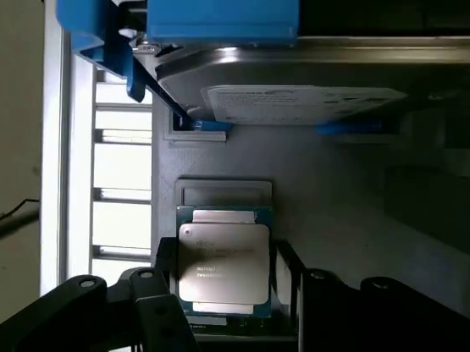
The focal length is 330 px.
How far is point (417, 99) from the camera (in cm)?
10.4
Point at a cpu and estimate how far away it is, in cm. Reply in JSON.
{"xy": [224, 261], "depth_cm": 14.3}
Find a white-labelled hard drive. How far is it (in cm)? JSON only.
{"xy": [300, 90], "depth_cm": 9.2}
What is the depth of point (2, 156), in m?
1.112
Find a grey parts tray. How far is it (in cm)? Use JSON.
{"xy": [351, 200], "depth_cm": 20.3}
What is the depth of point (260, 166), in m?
0.207
